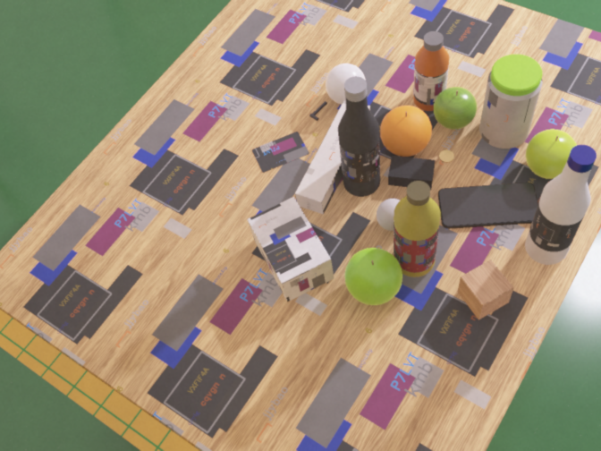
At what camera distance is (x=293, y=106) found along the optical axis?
1.212 m

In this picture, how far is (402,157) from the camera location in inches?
43.25

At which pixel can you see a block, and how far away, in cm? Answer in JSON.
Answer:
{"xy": [485, 289], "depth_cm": 94.3}

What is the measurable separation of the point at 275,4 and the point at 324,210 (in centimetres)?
49.4

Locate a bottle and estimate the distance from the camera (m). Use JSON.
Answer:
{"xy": [562, 208], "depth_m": 0.884}

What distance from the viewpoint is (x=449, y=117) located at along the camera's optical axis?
3.623 ft

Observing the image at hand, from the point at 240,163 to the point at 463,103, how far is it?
0.378 metres

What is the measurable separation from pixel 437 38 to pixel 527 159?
232 mm

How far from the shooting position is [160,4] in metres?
2.449

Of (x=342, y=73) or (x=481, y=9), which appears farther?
(x=481, y=9)

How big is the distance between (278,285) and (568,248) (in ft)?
1.380

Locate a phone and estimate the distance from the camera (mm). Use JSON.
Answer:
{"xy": [487, 205], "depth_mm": 1058}

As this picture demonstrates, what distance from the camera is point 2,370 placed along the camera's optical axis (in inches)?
71.01

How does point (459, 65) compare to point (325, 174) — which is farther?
point (459, 65)

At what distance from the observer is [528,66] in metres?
1.013

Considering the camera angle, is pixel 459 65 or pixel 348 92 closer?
pixel 348 92

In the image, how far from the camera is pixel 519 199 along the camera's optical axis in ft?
3.468

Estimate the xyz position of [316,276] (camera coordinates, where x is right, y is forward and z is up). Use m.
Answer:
(0.023, 1.001, -0.075)

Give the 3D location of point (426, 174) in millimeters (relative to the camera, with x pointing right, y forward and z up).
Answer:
(197, 1077, 79)

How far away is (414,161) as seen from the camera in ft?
3.585
